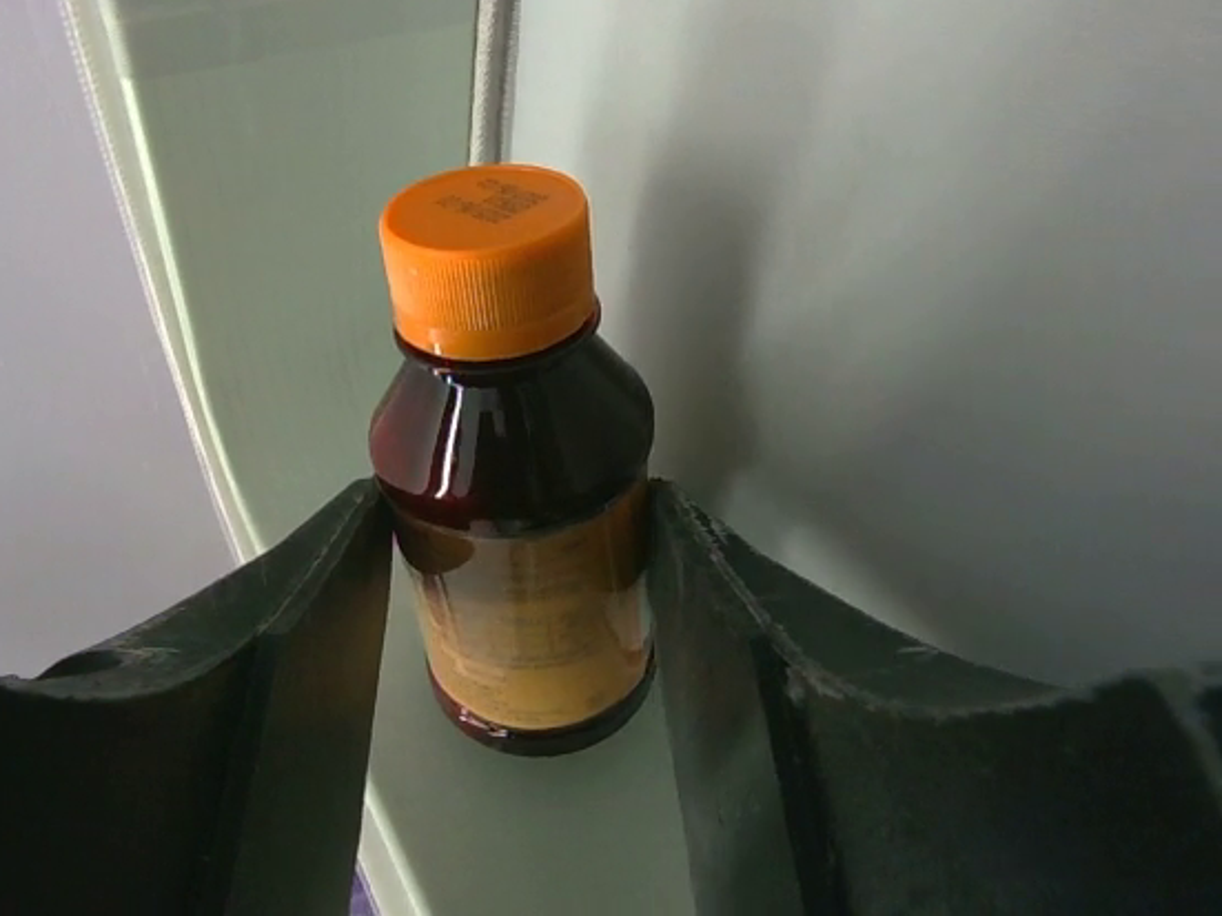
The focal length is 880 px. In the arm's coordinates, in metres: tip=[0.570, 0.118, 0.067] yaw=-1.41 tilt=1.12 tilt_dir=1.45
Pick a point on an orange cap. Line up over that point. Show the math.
Orange cap: pixel (484, 245)
Spot straight below the gripper: (706, 439)
Gap right in the image ≈ 0.009 m (measured in the arm's xy plane; from this camera angle, the point appears left of the landing spot)
Gap up in the image ≈ 0.053 m
Image right, in the arm's axes = (cos(yaw), sin(yaw)) = (cos(-1.41), sin(-1.41)) = (0.160, -0.987)
Image up, in the arm's axes = (-sin(yaw), cos(yaw)) = (0.987, 0.160)
Move = gap right * image right + gap up * image up = 0.009 * (0.160, -0.987) + 0.053 * (0.987, 0.160) = (0.054, 0.000) m
New position = tip + move = (0.570, 0.118) + (0.054, 0.000) = (0.624, 0.118) m
Distance to move = sqrt(0.054^2 + 0.000^2) = 0.054 m
Lined up already (within 0.02 m)? 0.054 >= 0.02, so no
